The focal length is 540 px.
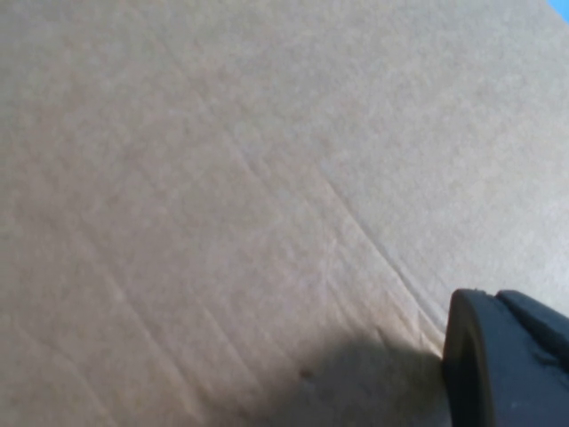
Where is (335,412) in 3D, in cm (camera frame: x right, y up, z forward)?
(1.1, -4.2, 11.9)

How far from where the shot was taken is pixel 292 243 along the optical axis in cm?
12.9

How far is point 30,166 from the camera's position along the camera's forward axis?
0.118 meters

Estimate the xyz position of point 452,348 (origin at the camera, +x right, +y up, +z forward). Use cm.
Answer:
(3.4, -2.6, 11.1)

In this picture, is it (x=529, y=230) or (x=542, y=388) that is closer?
(x=542, y=388)

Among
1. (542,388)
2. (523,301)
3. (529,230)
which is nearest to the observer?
(542,388)

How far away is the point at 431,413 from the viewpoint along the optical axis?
0.391 ft

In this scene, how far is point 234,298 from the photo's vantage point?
0.120 m

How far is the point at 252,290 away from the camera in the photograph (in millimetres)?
122

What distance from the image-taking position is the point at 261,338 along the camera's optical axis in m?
0.119

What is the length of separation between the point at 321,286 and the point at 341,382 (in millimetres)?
22

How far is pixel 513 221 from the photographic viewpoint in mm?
152

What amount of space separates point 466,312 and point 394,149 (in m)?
0.058

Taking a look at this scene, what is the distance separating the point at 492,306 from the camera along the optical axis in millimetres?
107

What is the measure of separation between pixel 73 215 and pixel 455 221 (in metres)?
0.095

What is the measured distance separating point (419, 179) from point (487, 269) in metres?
0.030

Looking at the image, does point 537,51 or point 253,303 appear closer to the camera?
point 253,303

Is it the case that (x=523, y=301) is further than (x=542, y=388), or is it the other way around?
(x=523, y=301)

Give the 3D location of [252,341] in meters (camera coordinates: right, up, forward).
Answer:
(-0.008, -0.027, 0.118)

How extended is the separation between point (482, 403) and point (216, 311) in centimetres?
5.9

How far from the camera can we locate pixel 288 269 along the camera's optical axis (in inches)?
4.95

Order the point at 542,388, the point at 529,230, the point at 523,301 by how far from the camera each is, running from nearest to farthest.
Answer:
the point at 542,388, the point at 523,301, the point at 529,230
